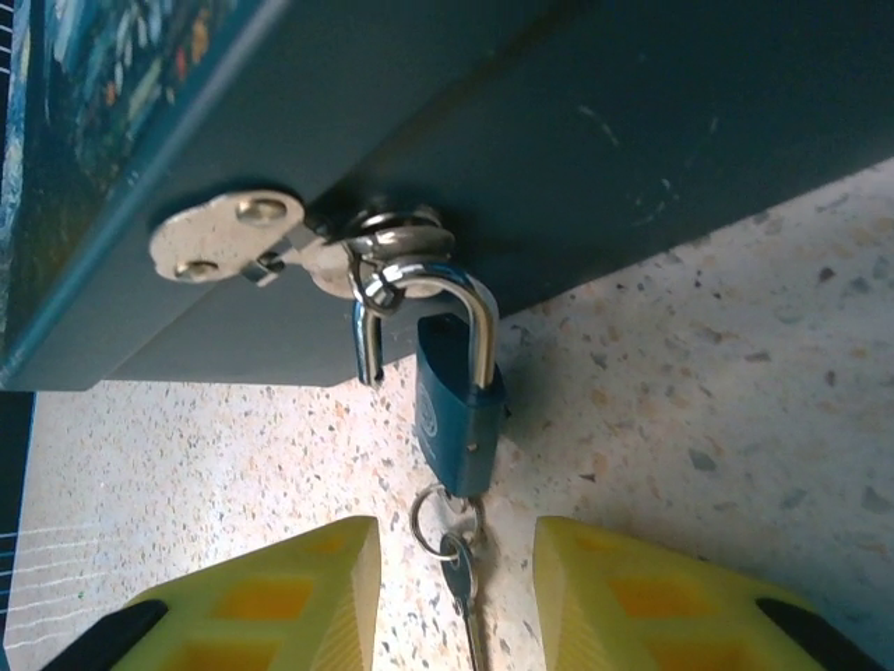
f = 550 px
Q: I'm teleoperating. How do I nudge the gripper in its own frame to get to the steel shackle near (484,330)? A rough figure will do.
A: right by 4 mm, up by 39 mm, forward by 2 mm
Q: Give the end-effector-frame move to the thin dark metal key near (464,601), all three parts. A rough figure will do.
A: right by 2 mm, down by 25 mm, forward by 8 mm
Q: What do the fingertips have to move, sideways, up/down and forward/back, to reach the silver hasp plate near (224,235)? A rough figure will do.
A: left by 25 mm, up by 57 mm, back by 13 mm
